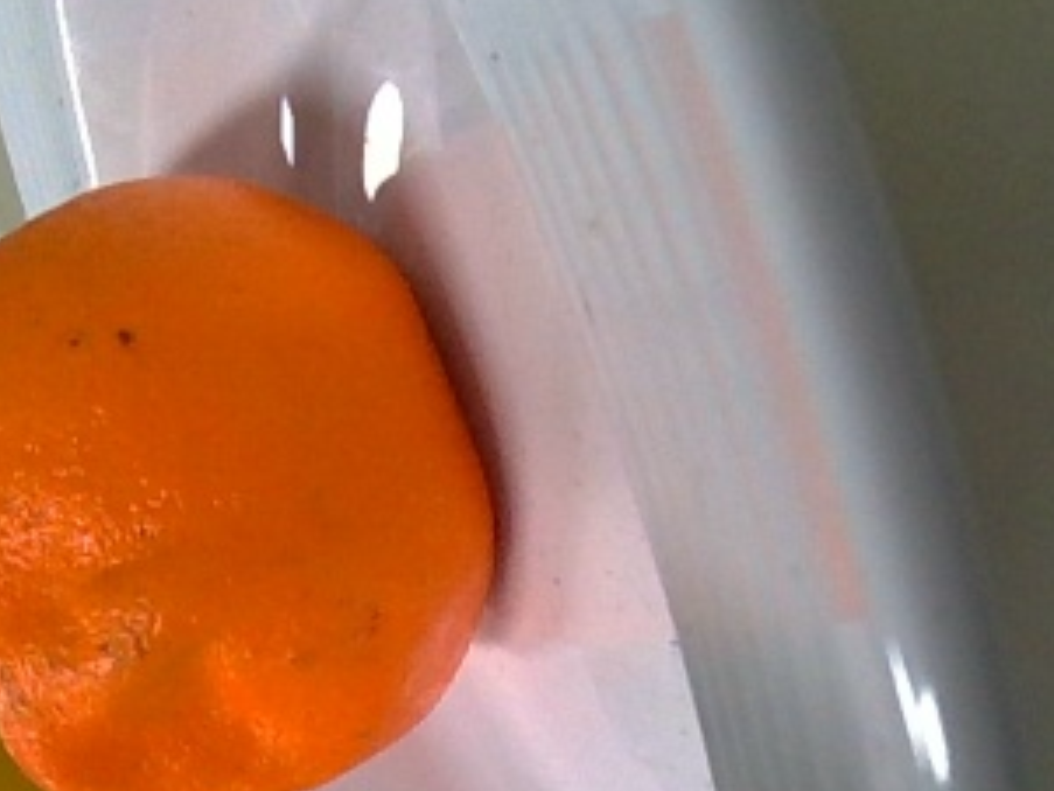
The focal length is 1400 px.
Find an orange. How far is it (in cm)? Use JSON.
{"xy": [187, 435], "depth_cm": 13.5}
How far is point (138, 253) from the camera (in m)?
0.140
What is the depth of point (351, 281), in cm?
14.8
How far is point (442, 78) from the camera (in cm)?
14.1
